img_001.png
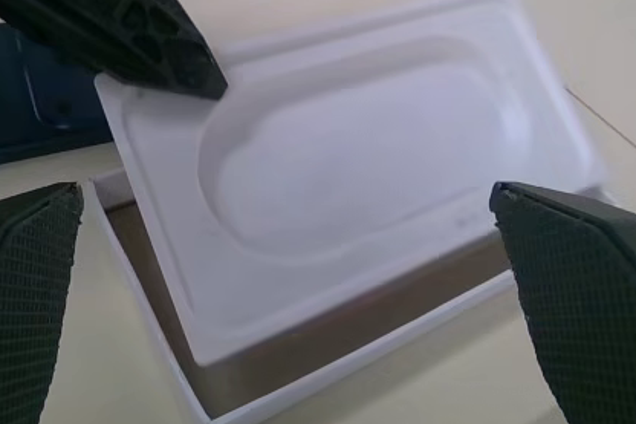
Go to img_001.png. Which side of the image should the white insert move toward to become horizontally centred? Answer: Left
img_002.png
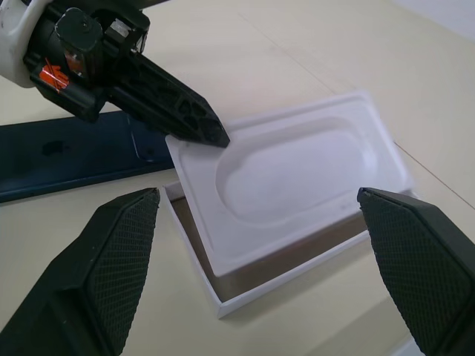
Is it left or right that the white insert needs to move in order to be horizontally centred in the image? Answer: Left
